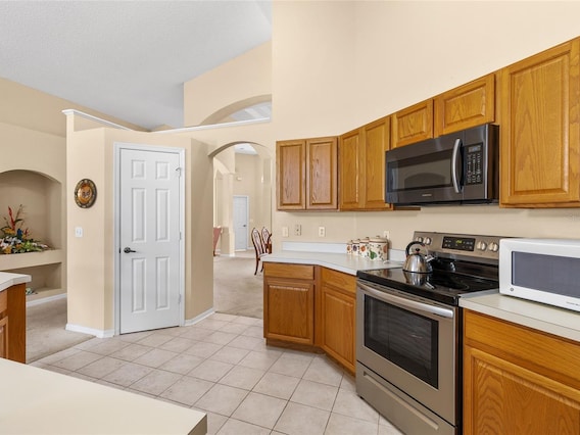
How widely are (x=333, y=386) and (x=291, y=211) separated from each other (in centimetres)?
186

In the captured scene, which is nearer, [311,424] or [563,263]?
[563,263]

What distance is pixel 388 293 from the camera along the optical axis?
6.81 feet

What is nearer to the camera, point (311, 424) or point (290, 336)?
point (311, 424)

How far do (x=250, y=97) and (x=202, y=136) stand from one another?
164 centimetres

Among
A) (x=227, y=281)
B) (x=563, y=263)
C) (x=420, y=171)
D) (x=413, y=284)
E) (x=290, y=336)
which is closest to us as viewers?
(x=563, y=263)

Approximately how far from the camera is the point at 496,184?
192cm

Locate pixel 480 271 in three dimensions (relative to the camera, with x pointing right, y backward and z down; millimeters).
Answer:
(1224, -2137, 346)

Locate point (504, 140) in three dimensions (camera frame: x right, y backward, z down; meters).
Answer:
(1.18, -1.83, -0.43)

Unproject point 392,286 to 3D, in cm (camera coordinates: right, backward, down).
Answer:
(64, -206, 43)

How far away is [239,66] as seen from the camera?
217 inches

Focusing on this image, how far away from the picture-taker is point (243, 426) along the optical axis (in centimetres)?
201

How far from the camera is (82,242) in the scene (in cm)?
354

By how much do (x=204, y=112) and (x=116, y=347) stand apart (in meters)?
4.04

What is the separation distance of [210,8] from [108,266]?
11.3 ft

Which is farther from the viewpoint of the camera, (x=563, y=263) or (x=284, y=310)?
(x=284, y=310)

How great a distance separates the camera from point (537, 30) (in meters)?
2.01

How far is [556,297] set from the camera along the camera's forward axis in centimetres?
149

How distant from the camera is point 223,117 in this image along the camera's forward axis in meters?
6.03

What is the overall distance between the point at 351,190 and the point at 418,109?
93cm

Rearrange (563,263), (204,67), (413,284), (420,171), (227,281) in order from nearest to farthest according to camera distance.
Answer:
(563,263) → (413,284) → (420,171) → (204,67) → (227,281)

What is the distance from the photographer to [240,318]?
418 cm

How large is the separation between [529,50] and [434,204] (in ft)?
3.56
